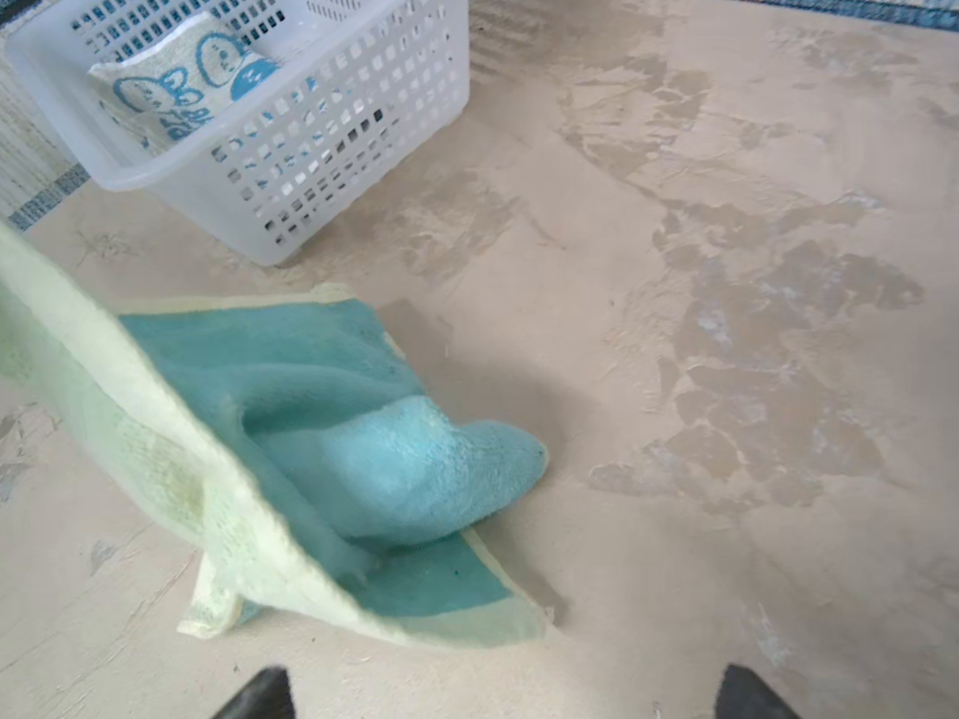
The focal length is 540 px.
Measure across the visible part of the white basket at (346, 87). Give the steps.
Real span ≈ 27.5 cm
Opposite edges: (35, 99), (466, 99)
Apparent span = 466 − 35 = 431 px
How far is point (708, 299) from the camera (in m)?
0.269
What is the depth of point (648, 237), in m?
0.299
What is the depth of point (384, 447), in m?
0.184
